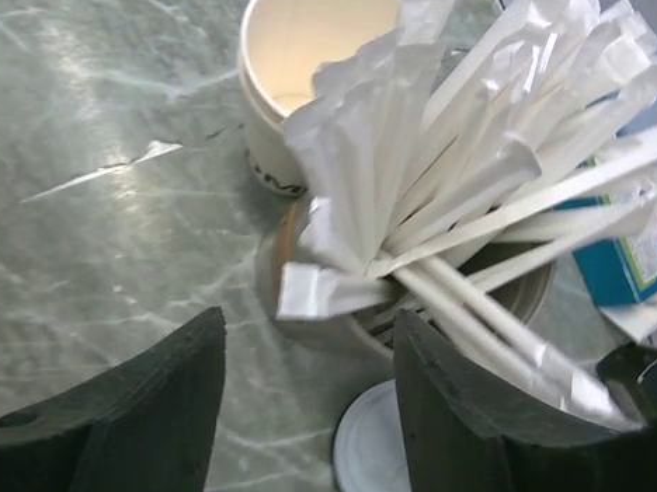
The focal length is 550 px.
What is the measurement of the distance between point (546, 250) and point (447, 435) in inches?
6.10

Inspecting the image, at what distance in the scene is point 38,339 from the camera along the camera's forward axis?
0.315 meters

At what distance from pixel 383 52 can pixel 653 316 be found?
35.7cm

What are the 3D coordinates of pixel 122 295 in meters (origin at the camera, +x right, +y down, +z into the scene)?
(-0.124, 0.030, 0.331)

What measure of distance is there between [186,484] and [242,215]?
26.0cm

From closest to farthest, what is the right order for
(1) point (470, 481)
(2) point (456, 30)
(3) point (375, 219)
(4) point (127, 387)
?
(1) point (470, 481) → (4) point (127, 387) → (3) point (375, 219) → (2) point (456, 30)

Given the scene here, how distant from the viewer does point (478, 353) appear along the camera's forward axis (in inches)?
8.13

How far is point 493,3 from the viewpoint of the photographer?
0.436 meters

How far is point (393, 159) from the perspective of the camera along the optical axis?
19.4cm

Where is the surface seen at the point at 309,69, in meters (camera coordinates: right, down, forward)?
(-0.009, -0.080, 0.250)

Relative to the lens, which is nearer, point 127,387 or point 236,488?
point 127,387

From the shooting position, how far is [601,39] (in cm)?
17.3

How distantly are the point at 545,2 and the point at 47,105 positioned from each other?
287mm

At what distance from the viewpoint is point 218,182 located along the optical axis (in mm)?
356

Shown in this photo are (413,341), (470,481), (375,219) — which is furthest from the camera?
(375,219)

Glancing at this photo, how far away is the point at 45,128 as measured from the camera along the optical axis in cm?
33.1

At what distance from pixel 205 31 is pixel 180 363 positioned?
1.030ft

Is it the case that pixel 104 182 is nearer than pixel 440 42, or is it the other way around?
pixel 440 42

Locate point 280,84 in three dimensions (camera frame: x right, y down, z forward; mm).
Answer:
(-21, -71, 245)

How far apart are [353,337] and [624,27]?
0.143 meters

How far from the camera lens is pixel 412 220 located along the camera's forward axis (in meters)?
0.227

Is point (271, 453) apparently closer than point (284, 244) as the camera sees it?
No

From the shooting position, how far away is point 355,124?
0.531 ft
